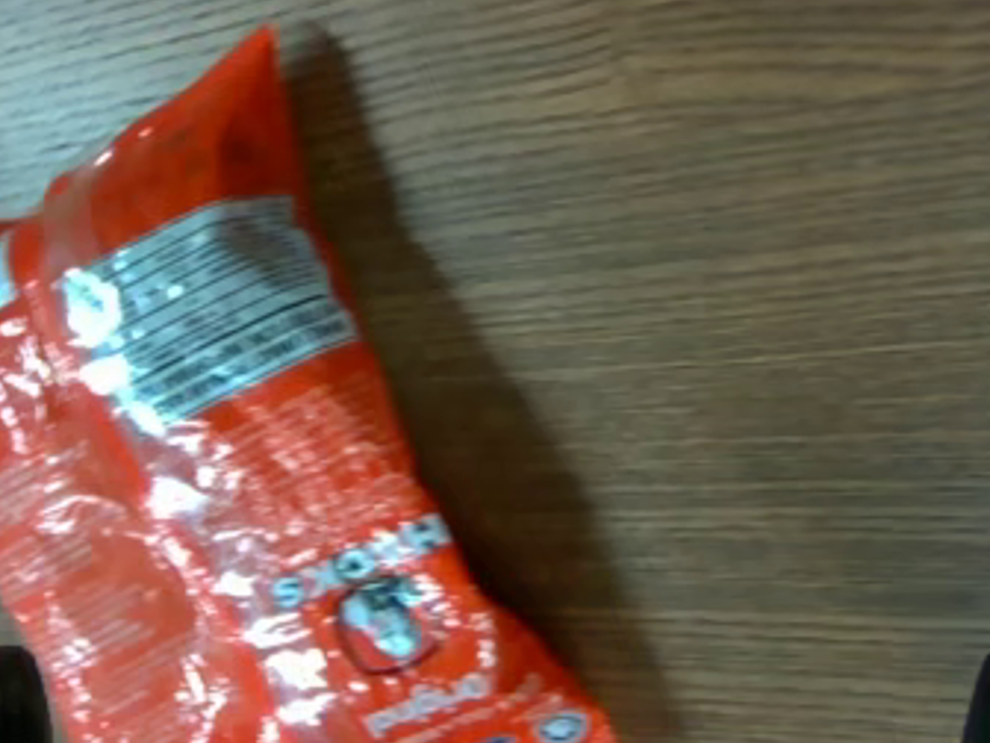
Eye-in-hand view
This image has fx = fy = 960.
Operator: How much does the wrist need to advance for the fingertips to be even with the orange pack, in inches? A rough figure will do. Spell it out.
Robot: Two inches.
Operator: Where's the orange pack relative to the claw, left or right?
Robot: Left.
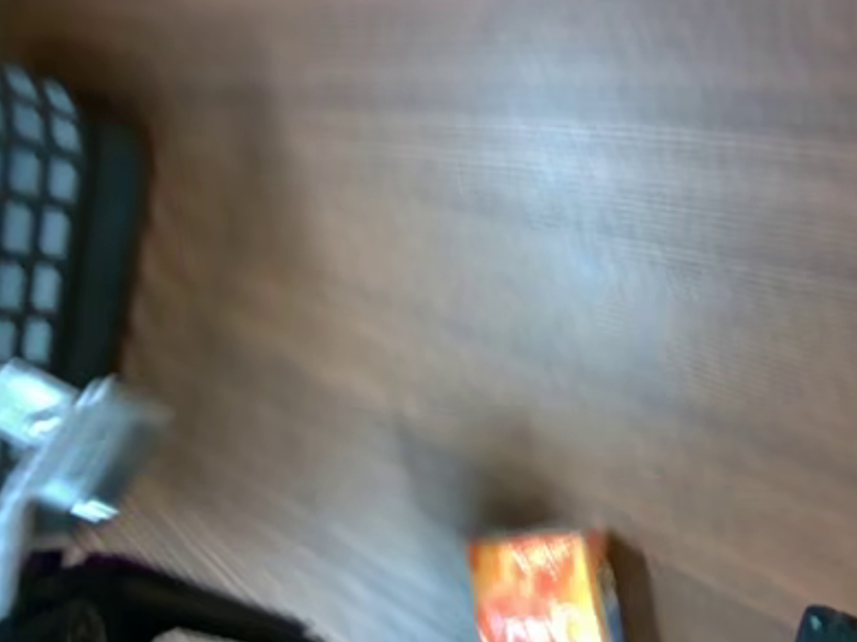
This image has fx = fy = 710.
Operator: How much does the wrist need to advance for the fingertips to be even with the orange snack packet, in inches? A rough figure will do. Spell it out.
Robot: Five inches.
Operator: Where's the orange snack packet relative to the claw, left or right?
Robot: Right.
